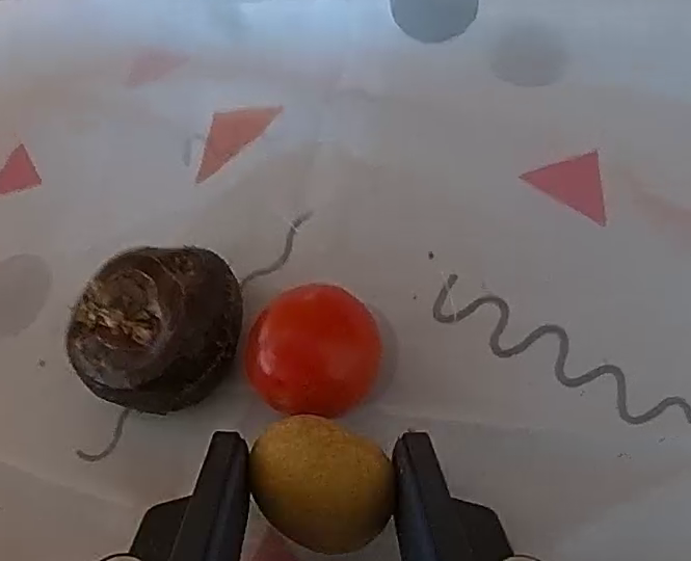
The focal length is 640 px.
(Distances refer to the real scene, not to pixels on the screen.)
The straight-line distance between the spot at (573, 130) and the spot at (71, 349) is 14.9 centimetres.
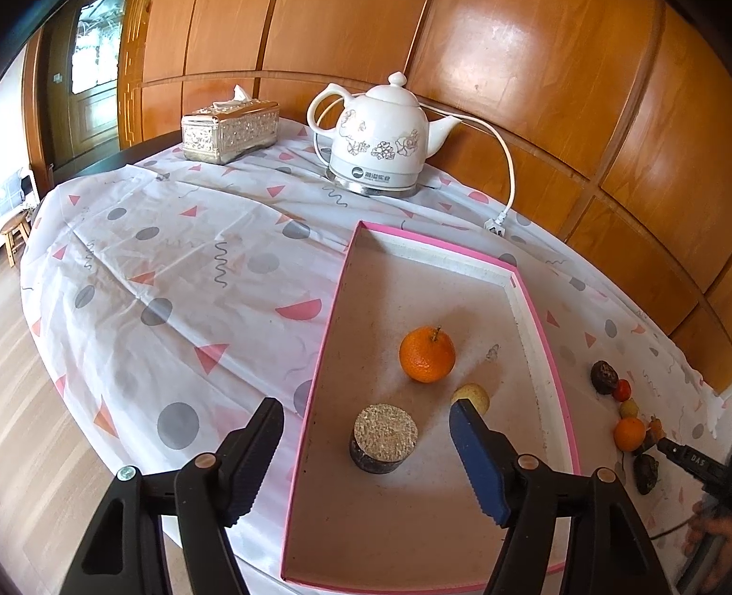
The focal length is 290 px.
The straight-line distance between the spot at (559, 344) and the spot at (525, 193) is 30.6 centimetres.
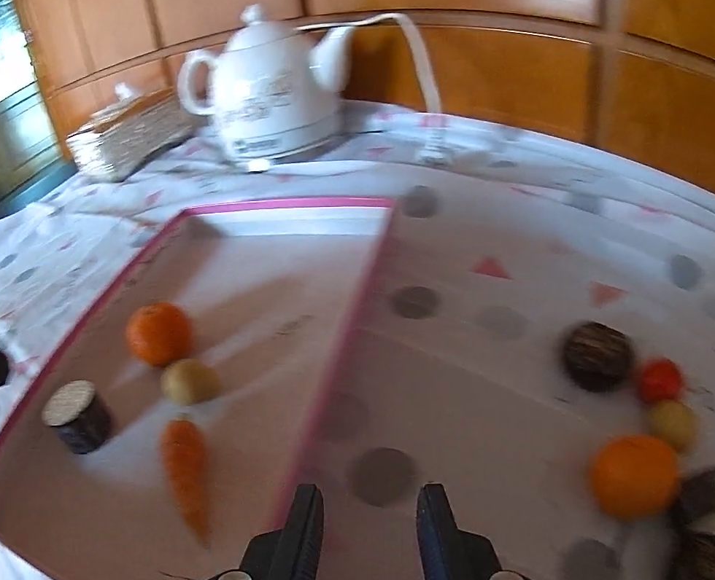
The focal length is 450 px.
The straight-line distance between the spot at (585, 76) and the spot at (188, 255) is 41.8 centimetres.
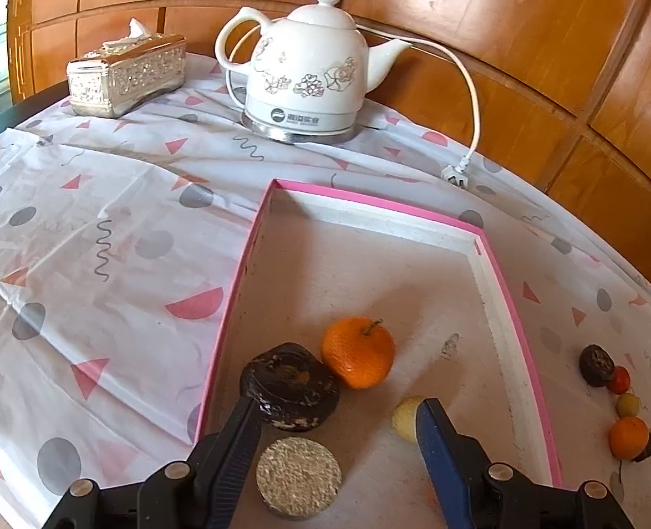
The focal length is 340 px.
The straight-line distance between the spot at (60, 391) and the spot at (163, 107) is 41.8 centimetres.
